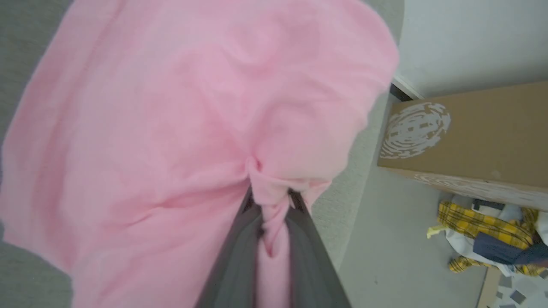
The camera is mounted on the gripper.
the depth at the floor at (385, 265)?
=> Maybe 769mm.
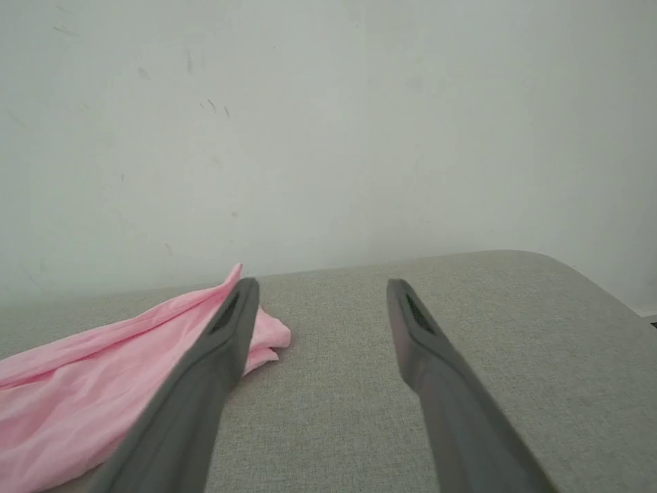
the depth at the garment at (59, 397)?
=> Maybe 252mm.
